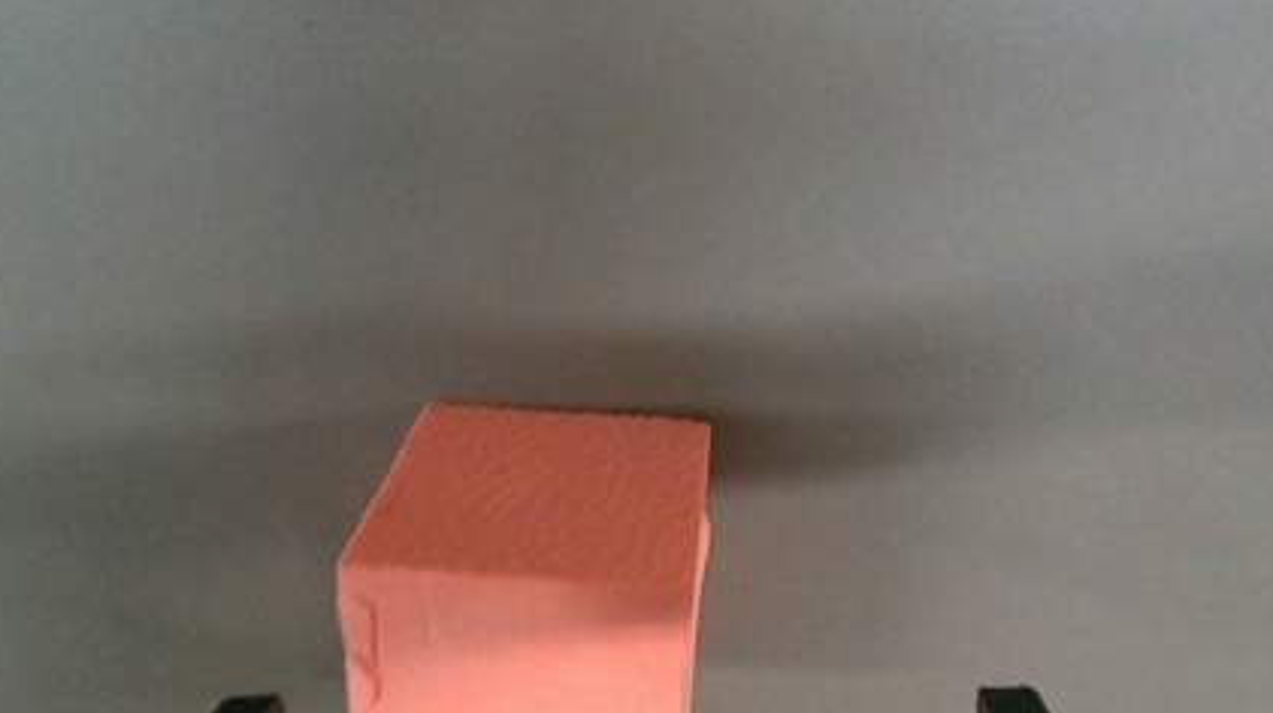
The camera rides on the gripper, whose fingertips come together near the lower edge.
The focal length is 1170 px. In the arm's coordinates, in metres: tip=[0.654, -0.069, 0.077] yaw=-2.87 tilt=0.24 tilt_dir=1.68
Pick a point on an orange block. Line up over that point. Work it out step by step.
Orange block: at (518, 575)
Spot straight below the gripper: (660, 521)
Gap right in the picture ≈ -0.023 m
Gap up in the picture ≈ -0.004 m
Picture right, in the arm's axes = (cos(yaw), sin(yaw)) = (cos(-2.87), sin(-2.87)) = (-0.963, -0.268)
Picture up, in the arm's axes = (-sin(yaw), cos(yaw)) = (0.268, -0.963)
Move = gap right * picture right + gap up * picture up = -0.023 * (-0.963, -0.268) + (-0.004) * (0.268, -0.963) = (0.021, 0.010) m
Target = tip + move = (0.654, -0.069) + (0.021, 0.010) = (0.675, -0.059) m
Length of the move = sqrt(0.021^2 + 0.010^2) = 0.023 m
Lined up already (within 0.02 m)? 0.023 >= 0.02, so no
